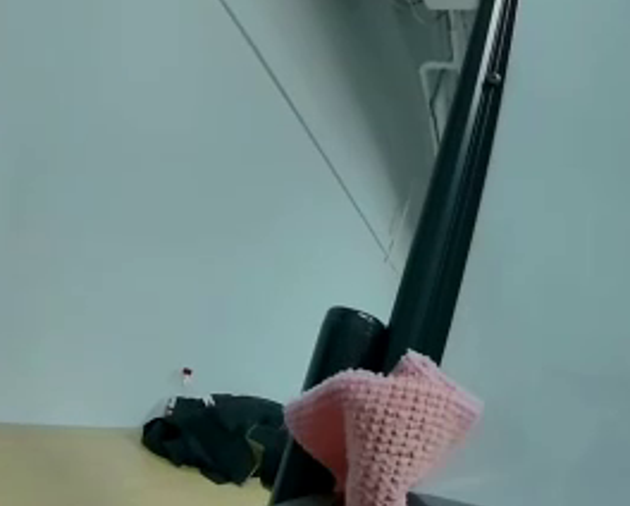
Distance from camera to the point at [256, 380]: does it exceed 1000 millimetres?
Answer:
Yes.
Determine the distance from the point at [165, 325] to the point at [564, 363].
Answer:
That's roughly 1246 millimetres.
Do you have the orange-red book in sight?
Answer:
No.
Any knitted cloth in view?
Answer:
Yes.
